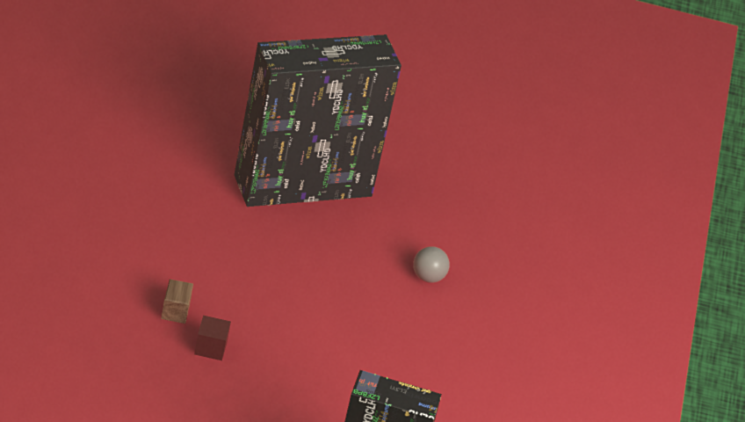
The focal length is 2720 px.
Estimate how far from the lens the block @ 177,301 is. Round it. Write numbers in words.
three hundred seven centimetres

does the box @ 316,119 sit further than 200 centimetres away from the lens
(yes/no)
yes

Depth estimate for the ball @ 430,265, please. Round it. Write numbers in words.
three hundred nineteen centimetres

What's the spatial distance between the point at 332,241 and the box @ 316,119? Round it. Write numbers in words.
fifteen centimetres

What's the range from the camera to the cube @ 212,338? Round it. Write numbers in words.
three hundred four centimetres

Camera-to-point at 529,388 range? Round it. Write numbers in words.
three hundred eleven centimetres

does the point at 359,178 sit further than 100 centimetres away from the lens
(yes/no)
yes

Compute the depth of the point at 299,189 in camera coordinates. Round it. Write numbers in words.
three hundred twenty-seven centimetres

